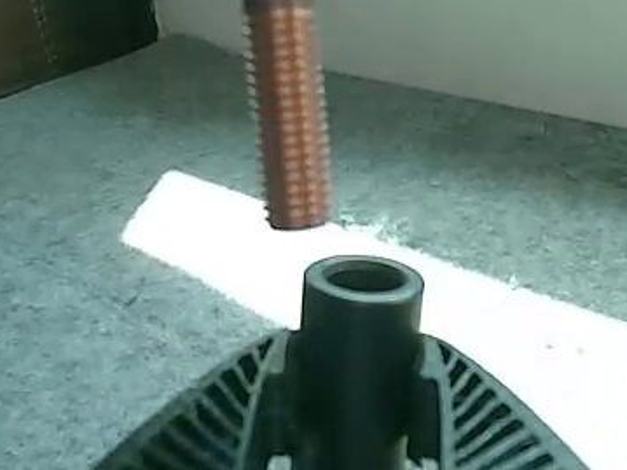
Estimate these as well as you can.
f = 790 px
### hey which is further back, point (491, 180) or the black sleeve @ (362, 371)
Point (491, 180)

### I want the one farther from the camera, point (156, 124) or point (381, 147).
Point (156, 124)

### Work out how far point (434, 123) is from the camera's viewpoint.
53.2 cm

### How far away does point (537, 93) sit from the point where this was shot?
52.3 cm

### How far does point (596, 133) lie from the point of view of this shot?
48.3 cm

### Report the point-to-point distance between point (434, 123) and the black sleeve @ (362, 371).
43.5 cm

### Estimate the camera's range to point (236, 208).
46.5 cm

